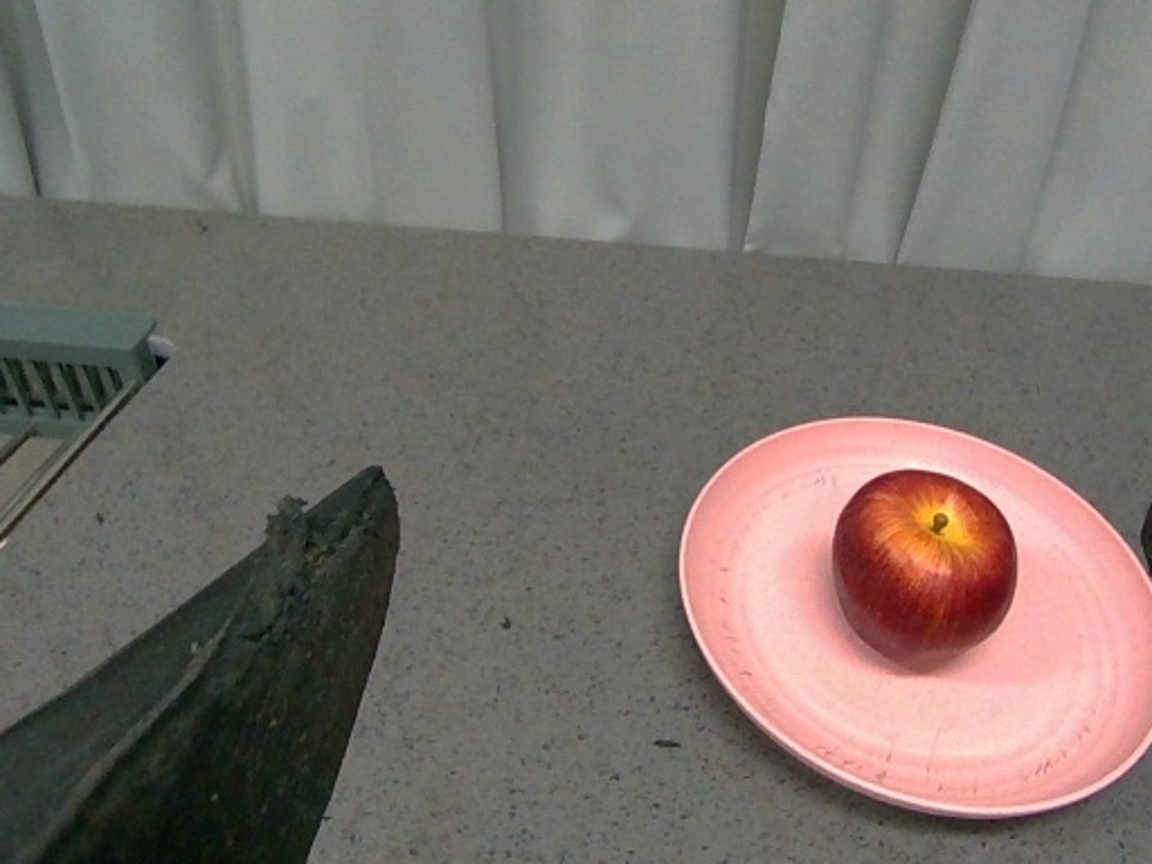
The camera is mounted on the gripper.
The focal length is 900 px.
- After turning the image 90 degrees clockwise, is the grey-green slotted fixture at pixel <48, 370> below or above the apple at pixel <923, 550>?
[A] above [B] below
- [A] above
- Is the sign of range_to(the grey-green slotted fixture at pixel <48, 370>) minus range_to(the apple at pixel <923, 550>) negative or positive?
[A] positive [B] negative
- [A] positive
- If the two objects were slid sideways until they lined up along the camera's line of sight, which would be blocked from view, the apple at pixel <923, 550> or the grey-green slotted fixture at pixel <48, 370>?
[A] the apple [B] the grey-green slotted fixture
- [B] the grey-green slotted fixture
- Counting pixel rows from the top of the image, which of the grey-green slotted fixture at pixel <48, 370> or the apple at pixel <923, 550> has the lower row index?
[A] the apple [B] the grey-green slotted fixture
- [B] the grey-green slotted fixture
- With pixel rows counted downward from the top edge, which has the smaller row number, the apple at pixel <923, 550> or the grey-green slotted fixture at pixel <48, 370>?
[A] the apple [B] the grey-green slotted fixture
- [B] the grey-green slotted fixture
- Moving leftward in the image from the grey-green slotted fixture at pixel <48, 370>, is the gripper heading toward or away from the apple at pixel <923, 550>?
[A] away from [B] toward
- [A] away from
